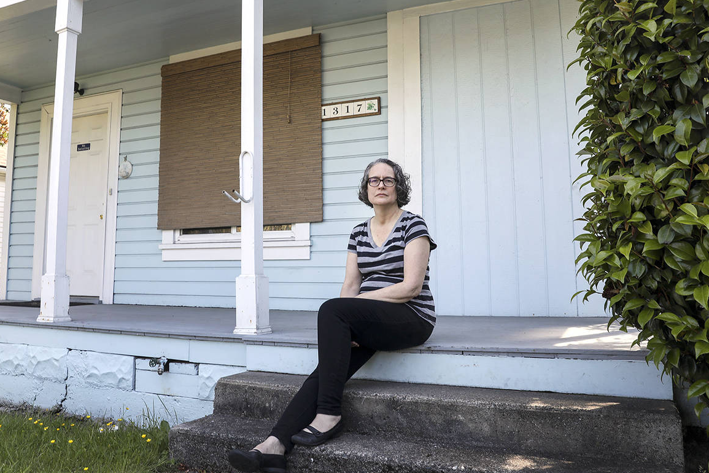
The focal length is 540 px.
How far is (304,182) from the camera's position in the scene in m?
4.17

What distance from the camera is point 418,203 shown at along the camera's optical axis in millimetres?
3824

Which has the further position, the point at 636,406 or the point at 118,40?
the point at 118,40

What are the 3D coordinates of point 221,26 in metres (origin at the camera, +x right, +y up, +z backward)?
(-1.08, 1.70, -4.31)

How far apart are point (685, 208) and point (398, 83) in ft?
9.41

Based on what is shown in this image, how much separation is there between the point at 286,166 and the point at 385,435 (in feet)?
8.86

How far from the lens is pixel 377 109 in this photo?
3.98 metres

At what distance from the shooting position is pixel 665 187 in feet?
4.53

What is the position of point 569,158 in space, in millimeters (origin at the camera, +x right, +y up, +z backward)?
(1419, 516, -3501)

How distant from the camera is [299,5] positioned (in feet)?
12.9

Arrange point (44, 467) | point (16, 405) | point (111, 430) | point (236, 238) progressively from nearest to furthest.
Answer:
point (44, 467) < point (111, 430) < point (16, 405) < point (236, 238)

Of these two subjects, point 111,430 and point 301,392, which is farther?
point 111,430

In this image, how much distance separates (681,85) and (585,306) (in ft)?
7.65

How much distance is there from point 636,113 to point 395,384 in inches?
51.5

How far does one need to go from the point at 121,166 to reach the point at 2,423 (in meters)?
2.86

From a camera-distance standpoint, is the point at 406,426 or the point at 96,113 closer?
the point at 406,426

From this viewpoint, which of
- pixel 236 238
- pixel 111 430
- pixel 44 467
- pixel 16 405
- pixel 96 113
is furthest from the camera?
pixel 96 113

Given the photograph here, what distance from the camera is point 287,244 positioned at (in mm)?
4209

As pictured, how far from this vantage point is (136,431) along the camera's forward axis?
8.25 ft

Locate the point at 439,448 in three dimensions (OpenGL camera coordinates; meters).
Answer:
(0.28, -0.71, -1.80)

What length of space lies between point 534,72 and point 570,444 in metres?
2.66

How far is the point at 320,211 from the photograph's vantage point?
410cm

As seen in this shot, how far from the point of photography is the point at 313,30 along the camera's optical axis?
14.0 feet
